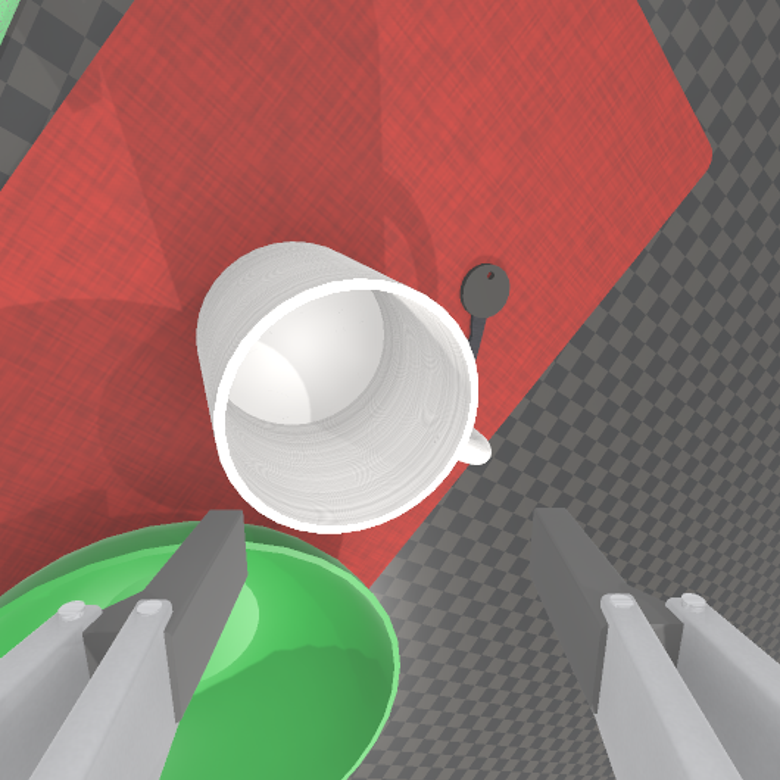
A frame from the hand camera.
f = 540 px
Lining up the fingers on the mug means moving them 1 in to the left and 1 in up.
In the gripper's camera frame, the direction toward the key is up.
To land the fingertips on the bowl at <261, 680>, translate the gripper 3 in to the left, 6 in down and 4 in forward.
For alignment with the key, the direction of travel is right.
The Euclidean distance from the gripper fingertips to the point at <131, 37> is 8 in.
